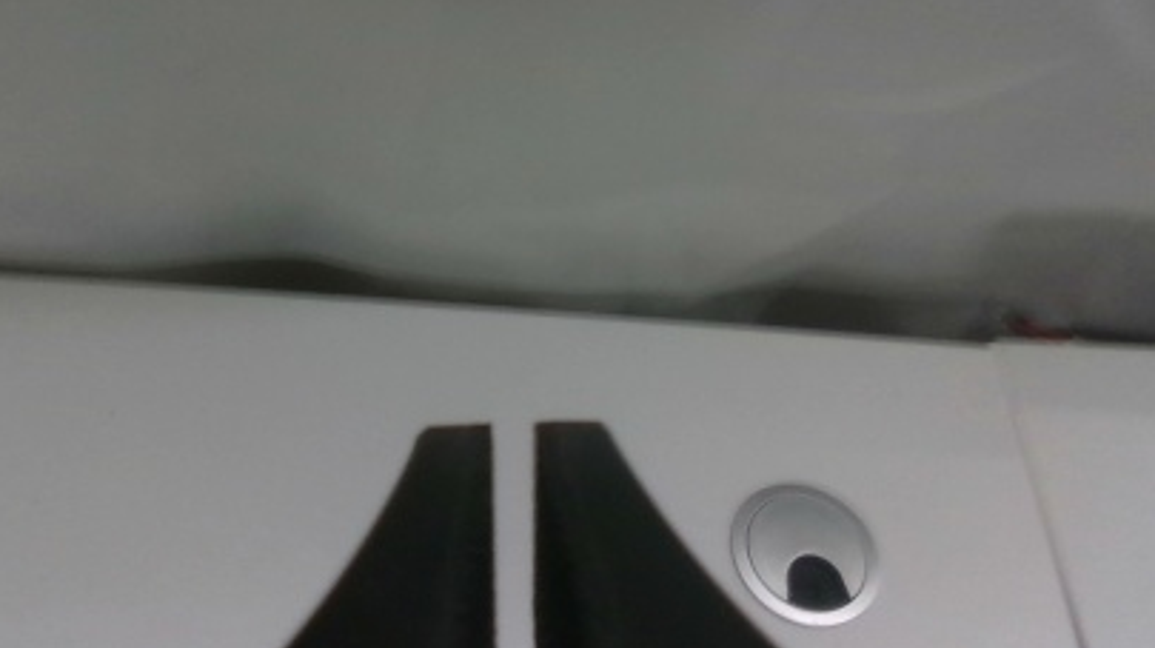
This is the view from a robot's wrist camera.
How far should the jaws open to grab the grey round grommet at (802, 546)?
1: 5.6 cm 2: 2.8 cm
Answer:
1: 5.6 cm
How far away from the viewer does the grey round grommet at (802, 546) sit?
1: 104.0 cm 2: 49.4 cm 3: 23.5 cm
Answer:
2: 49.4 cm
